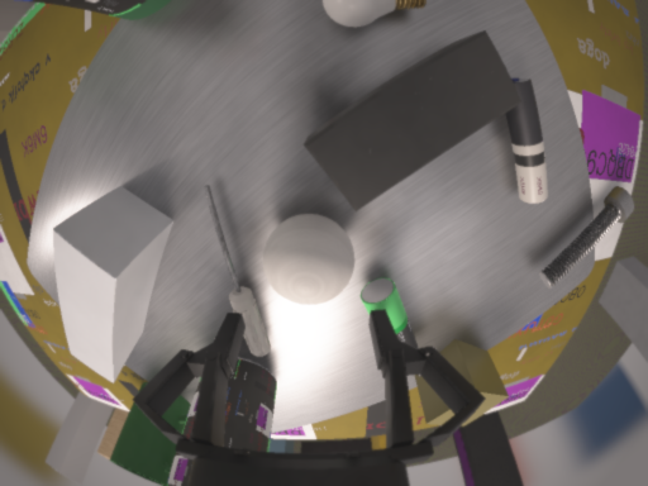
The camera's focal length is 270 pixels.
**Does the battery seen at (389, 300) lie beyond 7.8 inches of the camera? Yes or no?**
No.

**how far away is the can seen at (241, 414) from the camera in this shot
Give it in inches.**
Roughly 6.0 inches.

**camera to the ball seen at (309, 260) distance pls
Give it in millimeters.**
Approximately 104 millimeters.

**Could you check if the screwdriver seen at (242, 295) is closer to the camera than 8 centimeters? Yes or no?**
No.

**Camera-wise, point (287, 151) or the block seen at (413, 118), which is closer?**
That's the block seen at (413, 118).

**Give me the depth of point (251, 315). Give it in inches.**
I'd estimate 6.1 inches.

